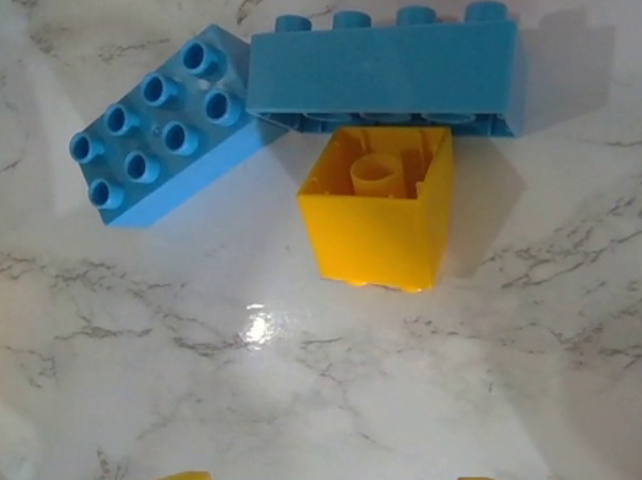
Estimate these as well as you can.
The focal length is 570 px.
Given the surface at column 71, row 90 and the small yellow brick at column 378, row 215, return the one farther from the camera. The surface at column 71, row 90 is deeper.
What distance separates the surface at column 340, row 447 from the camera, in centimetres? Approximately 16.9 centimetres.
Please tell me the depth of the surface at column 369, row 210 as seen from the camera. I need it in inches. It's about 5.3 inches away.
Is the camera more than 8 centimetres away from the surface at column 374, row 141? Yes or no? Yes.
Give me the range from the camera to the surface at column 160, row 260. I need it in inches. Somewhere near 7.7 inches.
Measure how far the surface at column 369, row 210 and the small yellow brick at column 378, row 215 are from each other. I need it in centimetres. 0.2 centimetres
